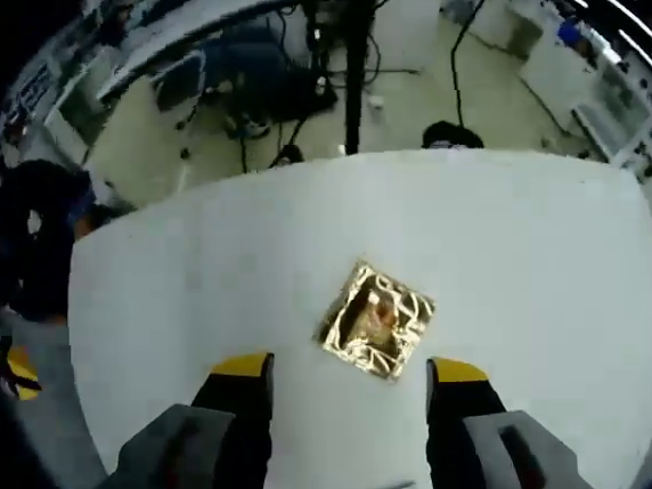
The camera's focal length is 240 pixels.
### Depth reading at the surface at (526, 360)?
Approx. 12.9cm

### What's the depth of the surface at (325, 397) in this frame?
Approx. 13.7cm

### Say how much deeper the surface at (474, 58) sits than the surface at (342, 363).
Approx. 116.8cm

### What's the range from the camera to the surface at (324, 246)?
Approx. 16.5cm

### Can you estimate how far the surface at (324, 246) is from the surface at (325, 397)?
Approx. 10.3cm

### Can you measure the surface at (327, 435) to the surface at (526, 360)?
Approx. 16.7cm

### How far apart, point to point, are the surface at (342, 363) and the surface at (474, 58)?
Approx. 240.1cm

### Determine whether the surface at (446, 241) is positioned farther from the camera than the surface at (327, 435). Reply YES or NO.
YES

